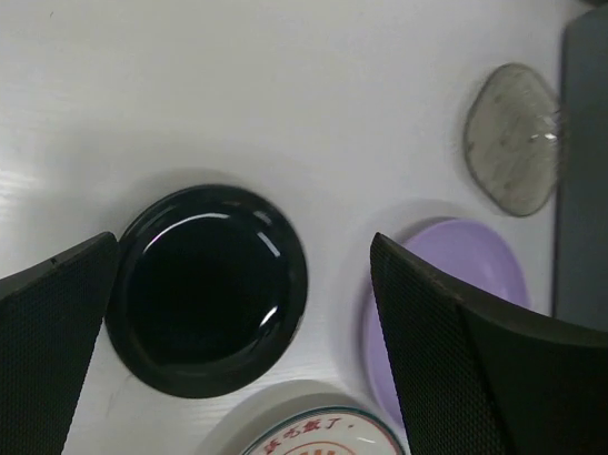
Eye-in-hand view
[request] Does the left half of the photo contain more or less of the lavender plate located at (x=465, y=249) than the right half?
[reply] less
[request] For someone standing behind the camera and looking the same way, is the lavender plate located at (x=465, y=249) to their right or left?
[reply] right
